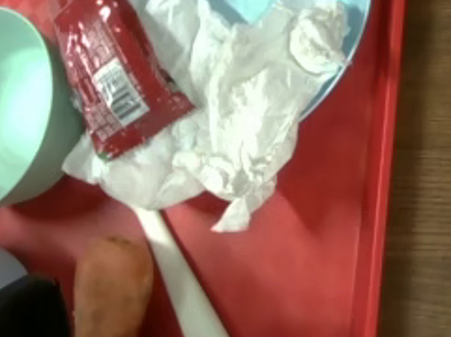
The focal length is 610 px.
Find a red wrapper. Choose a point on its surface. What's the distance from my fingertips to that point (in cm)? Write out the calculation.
Where the fingertips would meet: at (314, 306), depth ≈ 9.5 cm
Red wrapper: at (131, 100), depth ≈ 31.0 cm
Forward = object depth - fingertip depth = 31.0 - 9.5 = 21.5 cm
Right of the fingertips ≈ -9.3 cm
Down from the fingertips ≈ -2.6 cm
Distance = sqrt(forward^2 + right^2 + down^2) = sqrt(21.5^2 + (-9.3)^2 + (-2.6)^2) = 23.6 cm
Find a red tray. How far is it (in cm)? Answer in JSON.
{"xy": [290, 272], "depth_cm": 30.2}
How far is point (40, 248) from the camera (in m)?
0.352
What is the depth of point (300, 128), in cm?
31.8
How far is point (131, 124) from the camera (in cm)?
31.1
